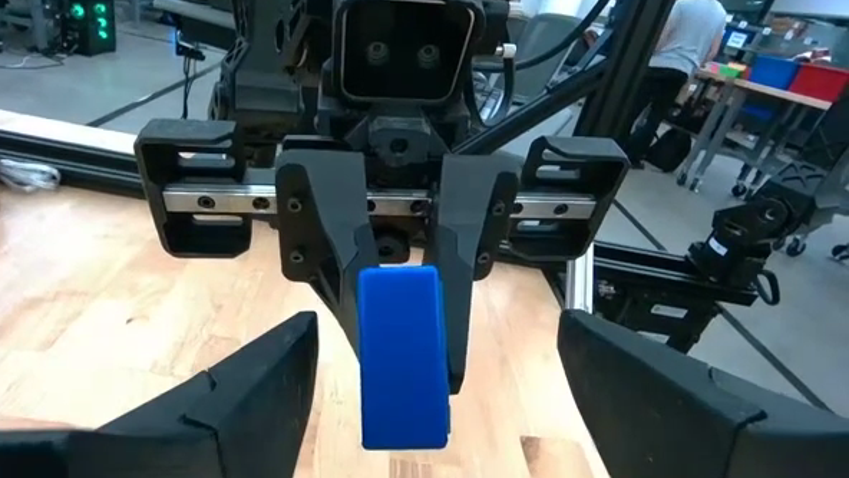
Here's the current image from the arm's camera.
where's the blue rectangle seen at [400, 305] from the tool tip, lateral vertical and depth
Left 0.9 cm; up 1.2 cm; back 1.2 cm.
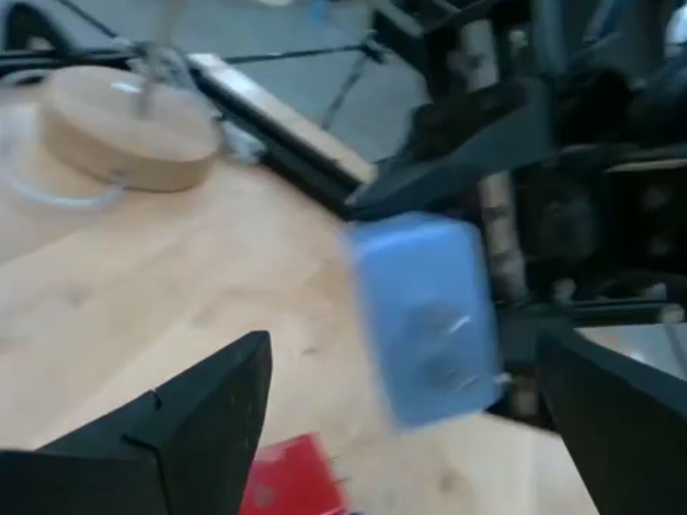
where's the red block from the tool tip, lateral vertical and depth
Left 4.3 cm; down 12.6 cm; forward 7.9 cm.
